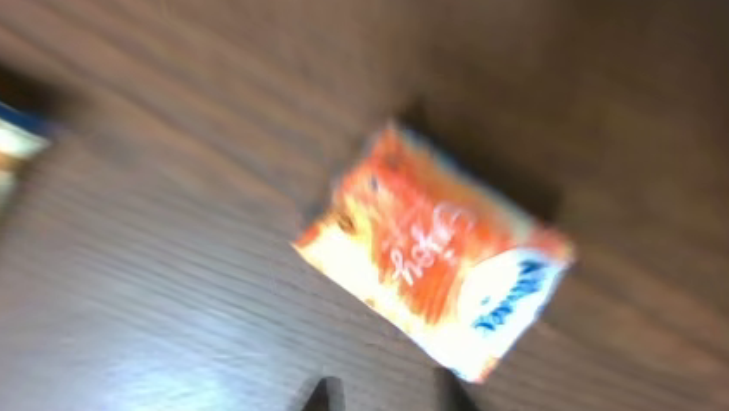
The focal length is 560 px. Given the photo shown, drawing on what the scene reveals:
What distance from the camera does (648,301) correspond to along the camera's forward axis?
20.3 centimetres

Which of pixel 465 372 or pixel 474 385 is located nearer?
pixel 465 372

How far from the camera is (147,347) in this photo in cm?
19.8

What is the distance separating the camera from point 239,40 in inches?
7.68

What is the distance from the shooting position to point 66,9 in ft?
0.63

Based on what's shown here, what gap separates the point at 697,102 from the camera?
0.661ft

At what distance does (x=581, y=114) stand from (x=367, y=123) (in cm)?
7.7

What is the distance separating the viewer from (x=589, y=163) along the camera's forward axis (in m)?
0.20

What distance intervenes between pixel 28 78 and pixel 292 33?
0.09m

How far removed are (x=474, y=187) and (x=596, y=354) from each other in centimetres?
8.2

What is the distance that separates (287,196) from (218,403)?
78 millimetres

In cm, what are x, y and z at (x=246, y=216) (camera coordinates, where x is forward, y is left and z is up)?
(19.7, 4.1, -0.4)

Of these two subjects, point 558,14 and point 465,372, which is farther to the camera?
point 558,14

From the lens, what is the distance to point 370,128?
0.648 feet

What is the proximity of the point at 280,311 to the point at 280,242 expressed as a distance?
0.03 m

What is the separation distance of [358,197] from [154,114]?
0.266 feet

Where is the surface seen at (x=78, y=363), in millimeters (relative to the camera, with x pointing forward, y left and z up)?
(197, 101, -56)

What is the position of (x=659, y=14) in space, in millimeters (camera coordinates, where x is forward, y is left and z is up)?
(200, -106, 69)

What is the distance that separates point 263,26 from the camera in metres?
0.20

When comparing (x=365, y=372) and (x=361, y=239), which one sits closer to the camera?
(x=361, y=239)

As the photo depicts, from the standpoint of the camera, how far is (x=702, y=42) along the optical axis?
201 millimetres
